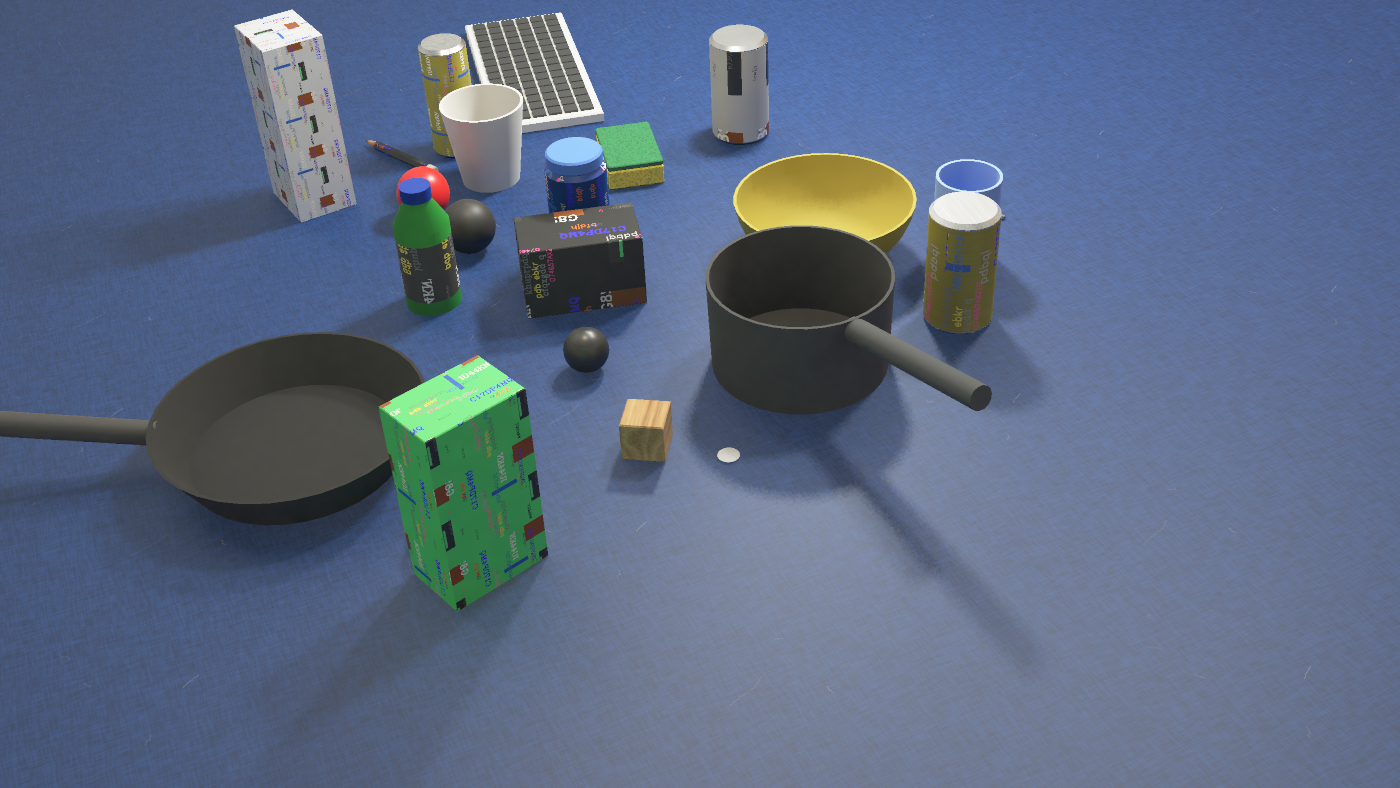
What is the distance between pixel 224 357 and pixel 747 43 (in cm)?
67.4

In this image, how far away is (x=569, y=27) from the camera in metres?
2.055

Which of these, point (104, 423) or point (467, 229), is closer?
point (104, 423)

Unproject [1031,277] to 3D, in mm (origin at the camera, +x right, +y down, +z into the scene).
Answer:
(330, -116, 1539)

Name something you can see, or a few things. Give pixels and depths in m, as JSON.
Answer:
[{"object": "coin", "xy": [728, 455], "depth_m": 1.336}, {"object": "keyboard", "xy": [536, 69], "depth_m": 1.919}]

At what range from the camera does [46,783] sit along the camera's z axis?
1084 millimetres

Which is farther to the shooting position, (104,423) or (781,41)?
(781,41)

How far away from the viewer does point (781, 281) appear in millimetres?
1486

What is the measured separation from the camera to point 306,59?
62.52 inches

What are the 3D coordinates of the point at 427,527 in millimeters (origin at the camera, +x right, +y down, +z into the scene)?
(-206, 101, 1168)

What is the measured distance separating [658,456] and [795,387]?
13.7 cm

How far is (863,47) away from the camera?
6.467 ft

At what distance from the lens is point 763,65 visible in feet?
5.675

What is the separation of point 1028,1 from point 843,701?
1253 millimetres

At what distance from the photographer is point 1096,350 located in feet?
4.719

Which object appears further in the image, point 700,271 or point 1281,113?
point 1281,113

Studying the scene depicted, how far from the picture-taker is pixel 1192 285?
151.7 centimetres

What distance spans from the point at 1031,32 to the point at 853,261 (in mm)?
695
